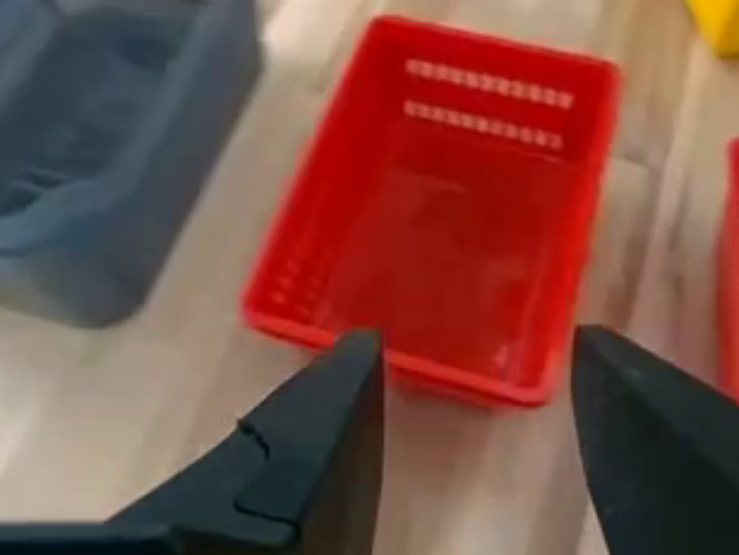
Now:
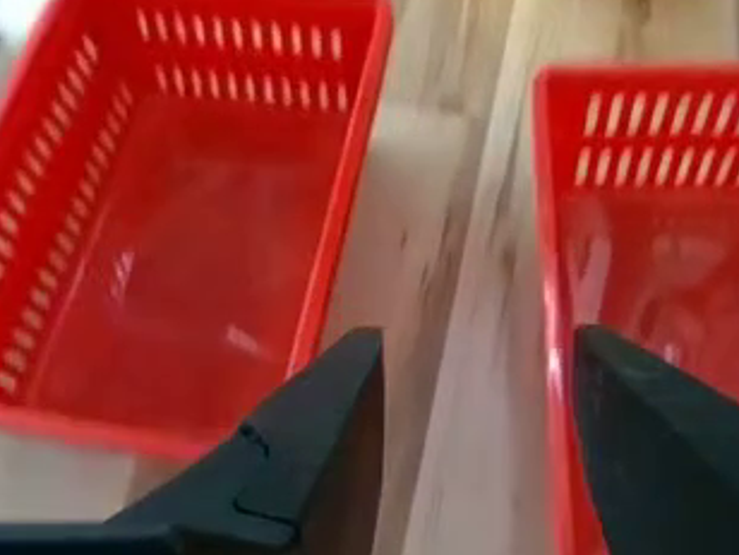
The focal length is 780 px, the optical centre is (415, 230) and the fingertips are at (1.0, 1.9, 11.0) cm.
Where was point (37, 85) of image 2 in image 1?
[345, 104]
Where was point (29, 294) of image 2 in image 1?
[319, 259]
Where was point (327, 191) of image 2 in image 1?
[552, 215]
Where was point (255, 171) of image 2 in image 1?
[483, 189]
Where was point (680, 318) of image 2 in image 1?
out of view
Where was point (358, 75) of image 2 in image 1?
[591, 129]
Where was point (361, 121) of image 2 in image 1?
[604, 163]
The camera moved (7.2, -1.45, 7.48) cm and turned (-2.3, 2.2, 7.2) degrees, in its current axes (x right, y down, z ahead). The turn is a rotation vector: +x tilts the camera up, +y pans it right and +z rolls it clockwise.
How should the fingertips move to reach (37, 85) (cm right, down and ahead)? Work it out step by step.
Same point in image 1: (345, 104)
Lens distortion: small
Corrected for the turn = (345, 104) rotated by (2.3, -2.2, -7.2) degrees = (297, 83)
Shift in x = 297 − 37 = 260 px
Pixels from centre = 297 − 415 = -118 px
Depth = (focal length × move right − pixels from centre × move ahead) ÷ shift = (780 × 7.2 − (-118) × 7.48) ÷ 260 = (5616 − (-882.64)) ÷ 260 = 6498.64 ÷ 260 = 25.0 cm
Right of the camera = (x − centre x) × depth ÷ focal length = (37 − 415) × 25.0 ÷ 780 = -12.1 cm
Down from the camera = (y − centre y) × depth ÷ focal length = (85 − 230) × 25.0 ÷ 780 = -4.6 cm
Offset = (right, down, depth) − fingertips = (-12.1, -4.6, 25.0) − (1.0, 1.9, 11.0) = (-13.1, -6.5, 14.0) cm
Would the fingertips close on that exact spot? no
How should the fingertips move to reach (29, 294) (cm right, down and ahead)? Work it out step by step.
Same point in image 1: (319, 259)
Lens distortion: small
Corrected for the turn = (319, 259) rotated by (2.3, -2.2, -7.2) degrees = (291, 242)
Shift in x = 291 − 29 = 262 px
Pixels from centre = 291 − 415 = -124 px
Depth = (focal length × move right − pixels from centre × move ahead) ÷ shift = (780 × 7.2 − (-124) × 7.48) ÷ 262 = (5616 − (-927.52)) ÷ 262 = 6543.52 ÷ 262 = 25.0 cm
Right of the camera = (x − centre x) × depth ÷ focal length = (29 − 415) × 25.0 ÷ 780 = -12.4 cm
Down from the camera = (y − centre y) × depth ÷ focal length = (294 − 230) × 25.0 ÷ 780 = 2.1 cm
Offset = (right, down, depth) − fingertips = (-12.4, 2.1, 25.0) − (1.0, 1.9, 11.0) = (-13.4, 0.2, 14.0) cm
Would the fingertips close on that exact spot? no
